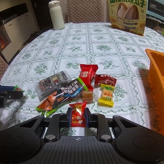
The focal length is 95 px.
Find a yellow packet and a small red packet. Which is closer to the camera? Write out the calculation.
Yellow packet: at (105, 97), depth ≈ 17.7 cm
Small red packet: at (78, 115), depth ≈ 13.7 cm
Depths: 13.7 < 17.7
Closer to the camera: small red packet
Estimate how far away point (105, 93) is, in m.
0.181
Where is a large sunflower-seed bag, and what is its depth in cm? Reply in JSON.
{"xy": [127, 16], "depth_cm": 31.2}
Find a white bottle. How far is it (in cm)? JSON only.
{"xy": [56, 15], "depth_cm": 39.4}
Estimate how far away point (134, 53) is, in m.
0.268
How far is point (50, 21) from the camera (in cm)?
226.8
